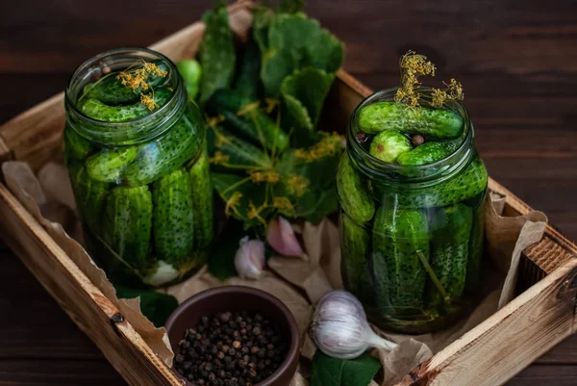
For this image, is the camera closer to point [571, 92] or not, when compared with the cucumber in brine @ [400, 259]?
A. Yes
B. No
B
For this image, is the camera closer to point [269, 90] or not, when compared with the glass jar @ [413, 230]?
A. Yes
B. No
B
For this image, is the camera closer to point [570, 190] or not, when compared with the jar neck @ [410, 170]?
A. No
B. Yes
A
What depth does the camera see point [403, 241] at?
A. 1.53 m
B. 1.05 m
B
